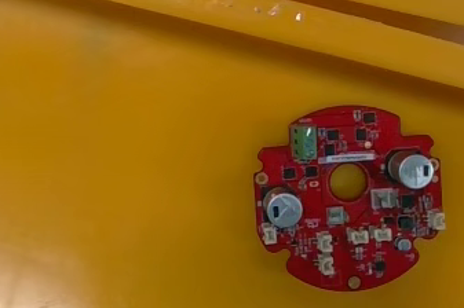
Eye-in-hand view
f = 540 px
The red circuit board has a width of 9 centimetres.
